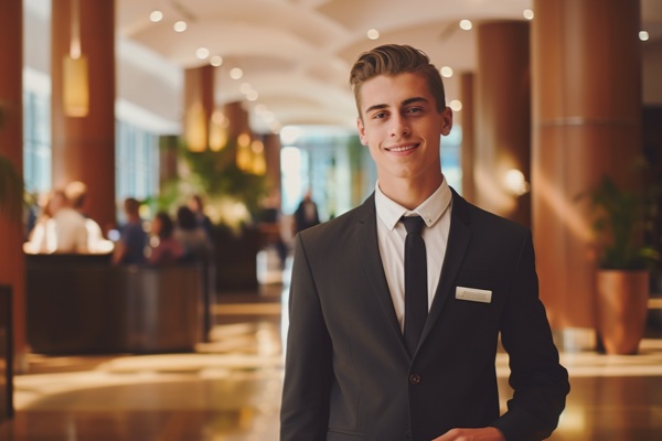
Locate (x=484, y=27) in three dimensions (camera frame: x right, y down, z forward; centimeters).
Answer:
(267, -336, 1811)

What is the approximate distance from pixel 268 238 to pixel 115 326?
1415cm

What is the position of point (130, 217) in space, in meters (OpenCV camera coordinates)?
(-2.24, -0.03, 11.65)

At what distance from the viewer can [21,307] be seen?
9.23m

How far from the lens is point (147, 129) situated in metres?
32.7

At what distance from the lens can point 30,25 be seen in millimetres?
19016

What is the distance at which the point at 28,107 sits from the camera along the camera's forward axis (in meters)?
19.8

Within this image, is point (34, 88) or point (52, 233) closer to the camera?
point (52, 233)

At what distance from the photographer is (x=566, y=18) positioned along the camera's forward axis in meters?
10.2

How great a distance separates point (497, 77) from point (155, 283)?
31.0ft

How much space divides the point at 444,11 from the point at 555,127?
6.83 meters

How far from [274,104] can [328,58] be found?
1366cm

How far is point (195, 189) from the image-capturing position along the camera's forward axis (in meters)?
19.1

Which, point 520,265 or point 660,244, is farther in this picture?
point 660,244

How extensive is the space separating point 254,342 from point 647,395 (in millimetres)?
4452

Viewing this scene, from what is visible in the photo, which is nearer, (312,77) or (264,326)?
(264,326)

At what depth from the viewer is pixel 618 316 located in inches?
384

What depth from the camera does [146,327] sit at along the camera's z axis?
1016 cm

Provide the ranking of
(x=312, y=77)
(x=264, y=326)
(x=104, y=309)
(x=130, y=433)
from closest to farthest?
(x=130, y=433) → (x=104, y=309) → (x=264, y=326) → (x=312, y=77)

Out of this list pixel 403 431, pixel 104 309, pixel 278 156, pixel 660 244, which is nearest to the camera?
pixel 403 431

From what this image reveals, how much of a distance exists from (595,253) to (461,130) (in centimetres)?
1446

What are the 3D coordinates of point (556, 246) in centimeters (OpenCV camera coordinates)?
(224, 26, 1036)

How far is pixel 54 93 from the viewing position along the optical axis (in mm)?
13562
